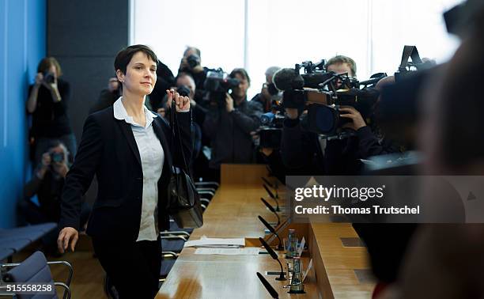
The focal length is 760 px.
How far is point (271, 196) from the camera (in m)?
5.516
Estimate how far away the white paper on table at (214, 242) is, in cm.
392.0
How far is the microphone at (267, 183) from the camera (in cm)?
669.9
